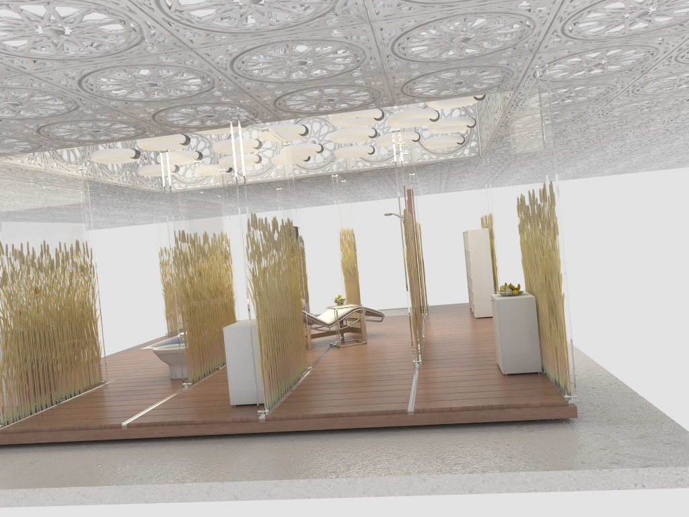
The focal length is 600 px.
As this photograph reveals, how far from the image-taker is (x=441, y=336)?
8.34 meters

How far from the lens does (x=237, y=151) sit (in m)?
5.09

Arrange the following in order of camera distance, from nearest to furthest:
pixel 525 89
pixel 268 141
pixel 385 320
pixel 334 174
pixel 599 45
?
pixel 599 45 < pixel 525 89 < pixel 268 141 < pixel 385 320 < pixel 334 174

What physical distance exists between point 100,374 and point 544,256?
5.17 metres

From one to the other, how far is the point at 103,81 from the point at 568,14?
3.47m

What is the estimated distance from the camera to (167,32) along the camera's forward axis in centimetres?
375

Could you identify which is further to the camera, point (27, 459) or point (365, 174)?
point (365, 174)

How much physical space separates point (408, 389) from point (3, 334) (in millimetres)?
3786

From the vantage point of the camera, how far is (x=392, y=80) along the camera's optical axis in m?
5.31

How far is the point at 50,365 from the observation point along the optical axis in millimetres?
6163

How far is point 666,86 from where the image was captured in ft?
21.5

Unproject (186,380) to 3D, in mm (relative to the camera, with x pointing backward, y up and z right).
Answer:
(-6598, -1350, -1745)

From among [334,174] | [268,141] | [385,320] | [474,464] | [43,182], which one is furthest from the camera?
[334,174]

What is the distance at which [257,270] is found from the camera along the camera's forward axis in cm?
512

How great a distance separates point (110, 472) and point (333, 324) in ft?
15.9

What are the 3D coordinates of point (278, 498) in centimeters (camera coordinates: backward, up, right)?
(-401, -161, -44)

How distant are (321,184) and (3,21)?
953 centimetres

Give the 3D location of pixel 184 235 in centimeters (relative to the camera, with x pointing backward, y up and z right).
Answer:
(-670, 25, -180)

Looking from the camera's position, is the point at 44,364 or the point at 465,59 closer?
the point at 465,59

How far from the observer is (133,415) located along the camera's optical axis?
5.49 meters

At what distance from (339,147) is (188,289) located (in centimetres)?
546

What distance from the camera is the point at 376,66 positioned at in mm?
4893

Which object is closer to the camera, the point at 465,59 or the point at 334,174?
the point at 465,59
